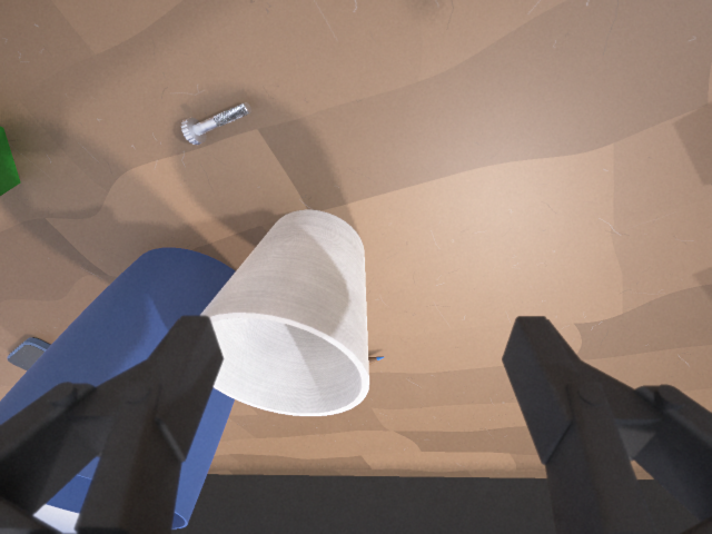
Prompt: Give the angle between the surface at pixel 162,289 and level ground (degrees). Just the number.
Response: 86

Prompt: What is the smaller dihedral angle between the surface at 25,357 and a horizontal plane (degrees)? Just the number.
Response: 0

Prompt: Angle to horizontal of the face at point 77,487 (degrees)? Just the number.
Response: 90

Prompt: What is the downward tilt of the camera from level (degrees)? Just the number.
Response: 46

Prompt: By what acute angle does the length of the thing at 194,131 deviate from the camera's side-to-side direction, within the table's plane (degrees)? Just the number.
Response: 23

